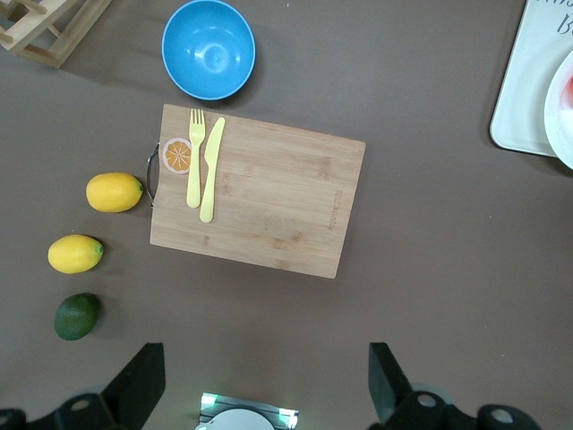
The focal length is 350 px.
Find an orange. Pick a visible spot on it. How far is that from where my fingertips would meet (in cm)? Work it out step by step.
Where the fingertips would meet: at (267, 350), depth ≈ 16.4 cm
Orange: at (177, 148), depth ≈ 56.0 cm
Forward = object depth - fingertip depth = 56.0 - 16.4 = 39.6 cm
Right of the fingertips ≈ -17.0 cm
Down from the fingertips ≈ -17.6 cm
Total distance = √(forward² + right² + down²) = √(39.6² + (-17.0)² + (-17.6)²) = 46.6 cm
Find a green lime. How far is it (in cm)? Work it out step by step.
Location: (78, 311)
Edges: (77, 294), (77, 339)
Apparent span = 339 - 294 = 45 px
True span ≈ 7.7 cm
Depth = focal length × true span / apparent span = 350 × 7.7 / 45 = 59.9 cm
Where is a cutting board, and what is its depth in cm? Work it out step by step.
Location: (287, 179)
Edges: (160, 173), (350, 211)
Apparent span = √((350 - 160)² + (211 - 173)²) = 194 px
True span ≈ 32.2 cm
Depth = focal length × true span / apparent span = 350 × 32.2 / 194 = 58.1 cm
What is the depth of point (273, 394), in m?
0.672
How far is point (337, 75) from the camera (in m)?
0.547
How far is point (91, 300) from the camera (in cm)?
61.9
